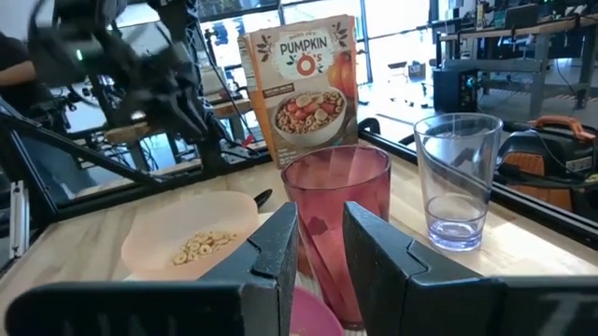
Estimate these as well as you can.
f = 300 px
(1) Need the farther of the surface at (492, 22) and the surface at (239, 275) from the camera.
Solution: The surface at (492, 22) is further away.
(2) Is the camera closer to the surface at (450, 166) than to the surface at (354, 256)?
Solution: nope
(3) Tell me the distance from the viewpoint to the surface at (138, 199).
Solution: 70.5 cm.
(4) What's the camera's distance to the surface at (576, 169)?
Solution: Maybe 115.5 cm.
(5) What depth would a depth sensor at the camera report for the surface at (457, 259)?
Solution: Its depth is about 34.5 cm.
